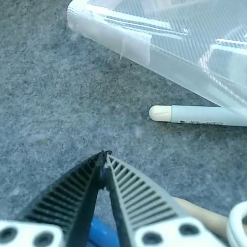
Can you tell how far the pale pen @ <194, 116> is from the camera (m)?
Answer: 0.178
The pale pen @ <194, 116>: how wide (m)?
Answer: 0.013
